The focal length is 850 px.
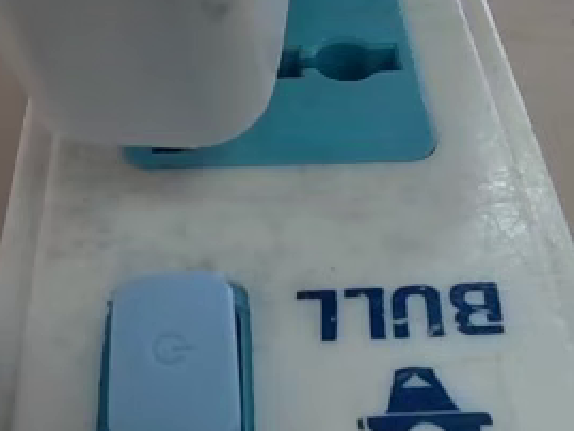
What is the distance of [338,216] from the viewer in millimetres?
85

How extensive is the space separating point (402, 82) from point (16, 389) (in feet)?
0.177

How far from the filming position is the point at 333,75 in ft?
0.337

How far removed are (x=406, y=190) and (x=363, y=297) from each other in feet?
0.046

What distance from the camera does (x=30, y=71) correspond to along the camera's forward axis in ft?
0.223

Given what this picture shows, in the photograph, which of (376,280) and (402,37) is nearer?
(376,280)

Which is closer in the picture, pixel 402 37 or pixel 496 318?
pixel 496 318

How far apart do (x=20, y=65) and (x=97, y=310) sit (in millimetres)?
23

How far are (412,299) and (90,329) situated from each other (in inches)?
1.17

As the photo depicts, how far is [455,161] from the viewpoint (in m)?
0.091

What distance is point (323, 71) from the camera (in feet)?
0.331

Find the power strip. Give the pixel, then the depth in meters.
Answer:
(359, 361), 0.075 meters

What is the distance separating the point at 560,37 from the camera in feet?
0.508

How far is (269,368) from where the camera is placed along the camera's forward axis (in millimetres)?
74

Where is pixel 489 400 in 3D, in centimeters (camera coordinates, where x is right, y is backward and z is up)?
(1.7, -7.3, -1.6)

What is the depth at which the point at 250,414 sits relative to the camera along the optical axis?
0.070 metres

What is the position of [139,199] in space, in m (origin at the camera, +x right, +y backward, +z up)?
(-0.015, -0.085, 0.002)
